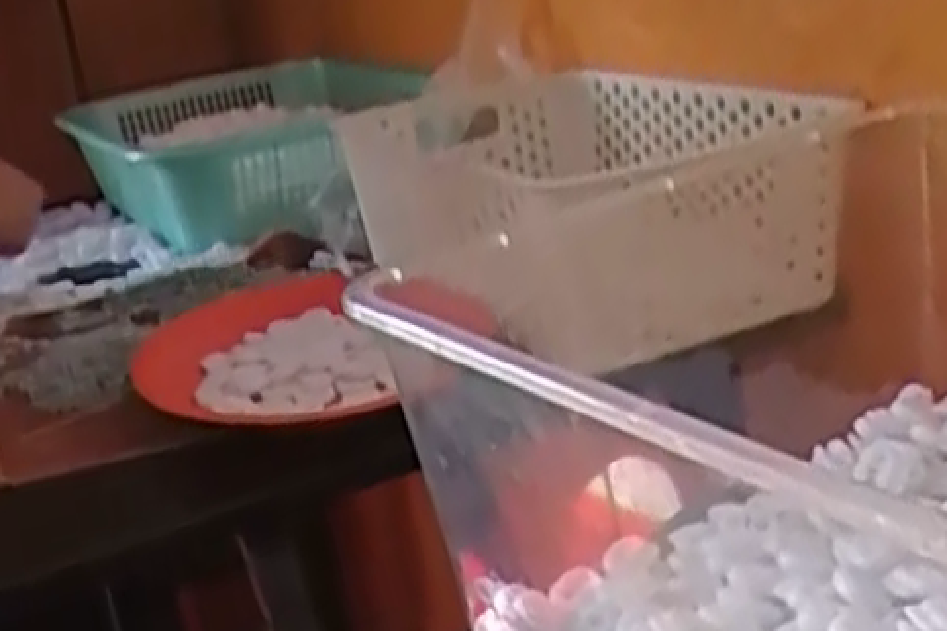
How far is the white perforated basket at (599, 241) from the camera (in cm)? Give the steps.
Edges: (350, 179), (839, 232)
True size ~ 31.9 cm
Apparent size = sqrt((839 - 350)**2 + (232 - 179)**2) = 492 px
Focal length ~ 1270 px
Depth = focal length * true size / apparent size = 1270 * 31.9 / 492 = 82.3 cm
